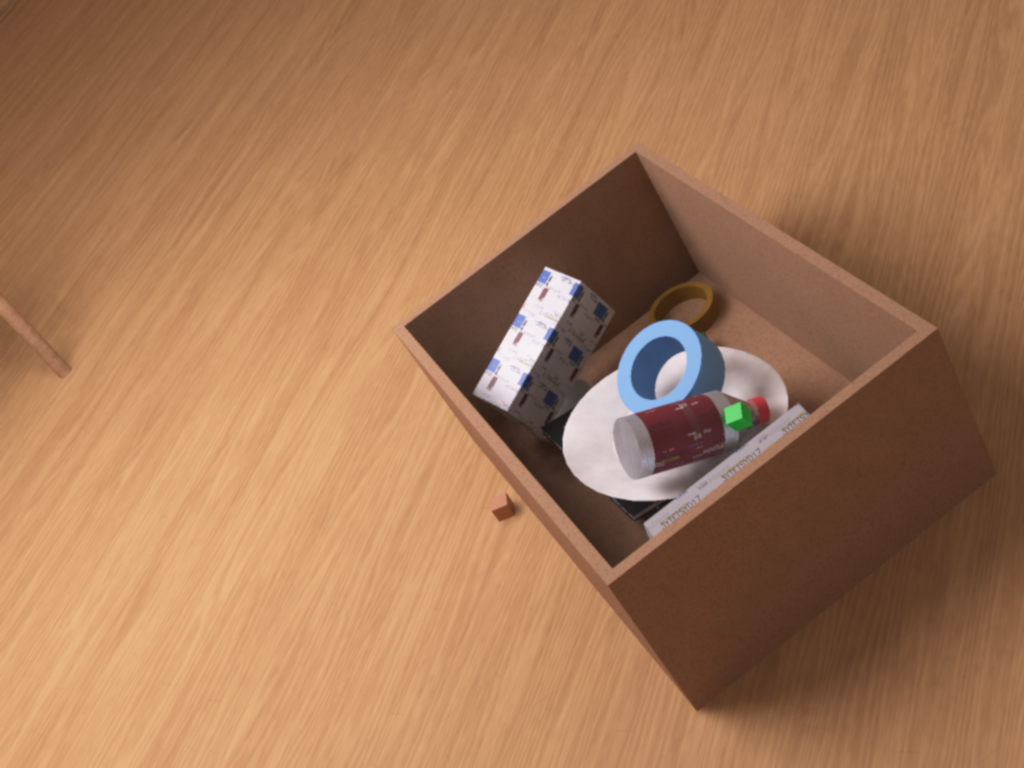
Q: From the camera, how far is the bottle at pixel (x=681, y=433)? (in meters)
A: 1.50 m
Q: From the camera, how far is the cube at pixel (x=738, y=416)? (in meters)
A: 1.49 m
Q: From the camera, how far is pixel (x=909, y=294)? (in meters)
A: 1.75 m
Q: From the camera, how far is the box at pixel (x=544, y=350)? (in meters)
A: 1.76 m
